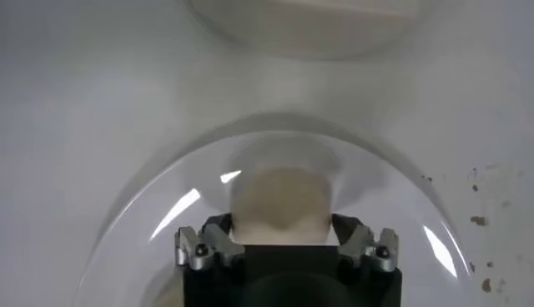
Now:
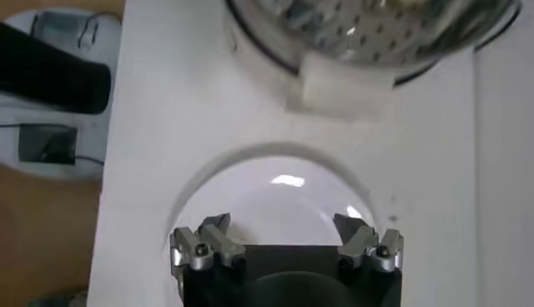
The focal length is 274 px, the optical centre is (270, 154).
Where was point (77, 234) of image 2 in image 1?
hidden
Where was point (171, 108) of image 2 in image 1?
[83, 82]
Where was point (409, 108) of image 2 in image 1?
[475, 41]
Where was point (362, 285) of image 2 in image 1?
on the gripper
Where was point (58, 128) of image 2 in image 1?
hidden
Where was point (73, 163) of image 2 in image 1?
hidden
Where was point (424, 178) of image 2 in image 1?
[519, 152]
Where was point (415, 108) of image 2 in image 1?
[487, 39]
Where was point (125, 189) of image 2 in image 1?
[12, 223]
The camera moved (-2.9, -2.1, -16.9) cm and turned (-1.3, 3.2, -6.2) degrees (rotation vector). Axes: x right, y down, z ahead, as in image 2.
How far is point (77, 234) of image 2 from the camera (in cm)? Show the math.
Match in image 1: hidden, so can't triangulate
Depth by eye ≈ 105.2 cm
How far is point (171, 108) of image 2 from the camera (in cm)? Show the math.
Match in image 1: (83, 82)
Lens distortion: small
With the camera's turn undone = (83, 82) rotated by (1.3, -3.2, 6.2) degrees = (68, 51)
Parallax in x = 68 − 171 = -103 px
Pixels from centre = 68 − 270 = -202 px
Depth = (focal length × move right − pixels from centre × move ahead) / parallax = (274 × (-2.9) − (-202) × (-16.9)) / (-103) = (-794.6 − 3413.8) / (-103) = -4208.4 / (-103) = 40.9 cm
